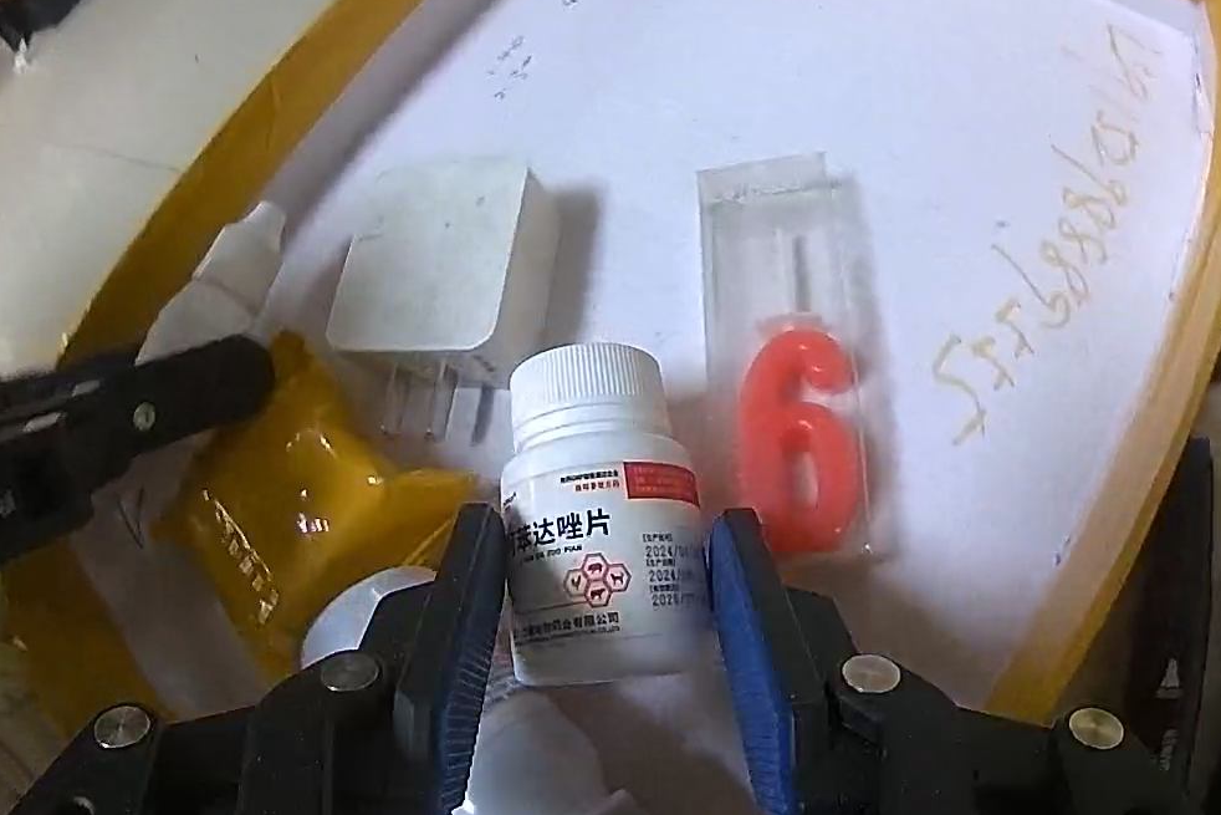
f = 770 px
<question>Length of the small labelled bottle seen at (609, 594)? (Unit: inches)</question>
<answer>2.1 in</answer>
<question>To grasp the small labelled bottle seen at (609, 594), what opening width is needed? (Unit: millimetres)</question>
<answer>31 mm</answer>
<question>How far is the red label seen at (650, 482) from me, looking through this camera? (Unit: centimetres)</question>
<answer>11.9 cm</answer>
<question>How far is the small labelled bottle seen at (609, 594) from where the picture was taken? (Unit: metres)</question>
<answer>0.111 m</answer>
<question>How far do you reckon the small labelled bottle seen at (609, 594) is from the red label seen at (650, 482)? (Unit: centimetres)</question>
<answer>1.9 cm</answer>
